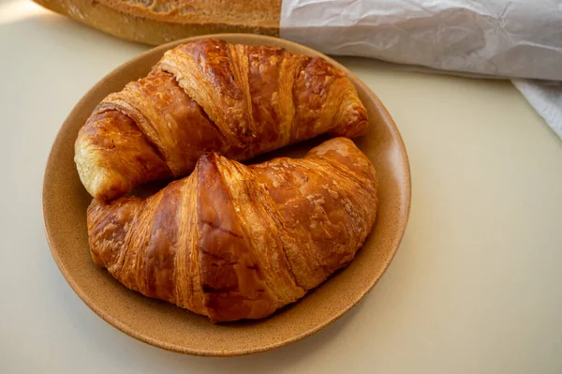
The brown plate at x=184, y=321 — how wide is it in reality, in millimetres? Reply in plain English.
The width of the brown plate at x=184, y=321 is 188mm.
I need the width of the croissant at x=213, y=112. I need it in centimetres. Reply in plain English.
The croissant at x=213, y=112 is approximately 6cm in width.
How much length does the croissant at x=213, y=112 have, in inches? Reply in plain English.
Lengthwise, the croissant at x=213, y=112 comes in at around 6in.
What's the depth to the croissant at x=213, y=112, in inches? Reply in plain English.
The depth of the croissant at x=213, y=112 is 15in.
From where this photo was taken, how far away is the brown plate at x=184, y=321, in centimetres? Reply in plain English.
In camera coordinates, the brown plate at x=184, y=321 has a depth of 35cm.
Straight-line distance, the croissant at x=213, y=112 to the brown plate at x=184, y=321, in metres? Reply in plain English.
The distance of the croissant at x=213, y=112 from the brown plate at x=184, y=321 is about 0.11m.
